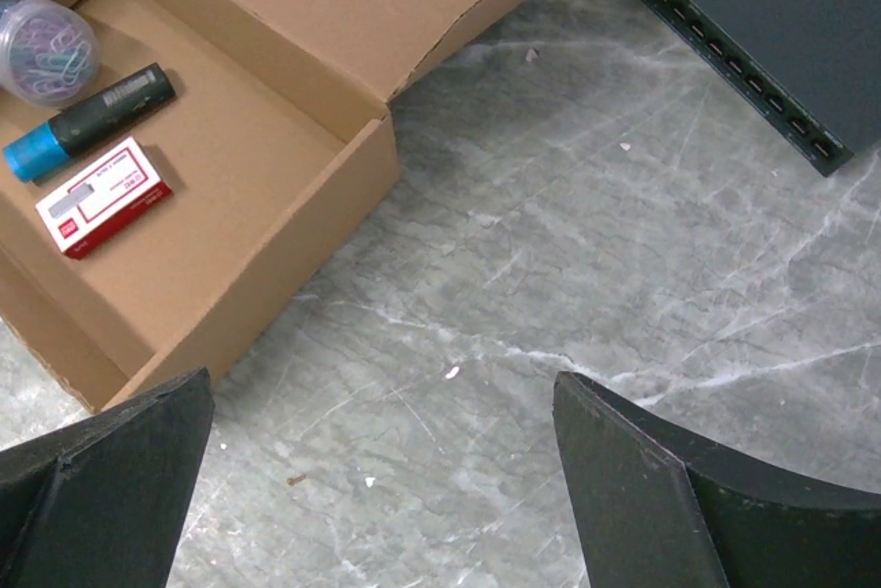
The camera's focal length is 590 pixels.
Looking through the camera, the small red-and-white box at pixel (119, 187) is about 33 cm away.
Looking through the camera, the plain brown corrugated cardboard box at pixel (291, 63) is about 31 cm away.
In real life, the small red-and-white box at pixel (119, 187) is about 7 cm long.
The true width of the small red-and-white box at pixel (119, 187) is 4 cm.
